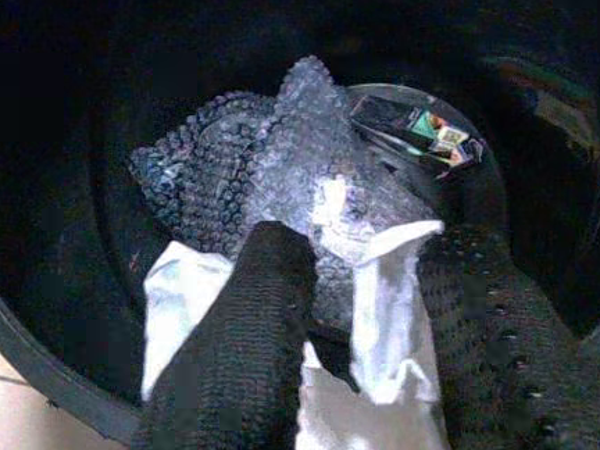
- Distance of the point at (536, 339) from the lens? (in centimetres) Round it. Return JSON.
- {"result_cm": 6}
- Is the separation between the point at (289, 10) and the camera under 70 centimeters? Return JSON.
- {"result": true}
- I'm checking: the point at (193, 88) further than 15 centimeters from the camera? Return JSON.
- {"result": true}
- What's the z-distance of the point at (446, 402) from the camera? (in centimetres) Round it. Return JSON.
- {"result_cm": 7}
- how far away is the point at (479, 411) from the camera in this shot
(in centimetres) Round it. Return JSON.
- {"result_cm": 7}
- What distance is the point at (95, 118) from the camera at? (in centimetres) Round it. Return JSON.
- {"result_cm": 27}
- Find the distance between the point at (361, 214) and the camera. (in centimetres) Round it. Return JSON.
- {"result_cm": 33}
- What distance is there between the point at (361, 214) and the point at (95, 118)? (in centimetres) Round it. Return JSON.
- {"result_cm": 16}
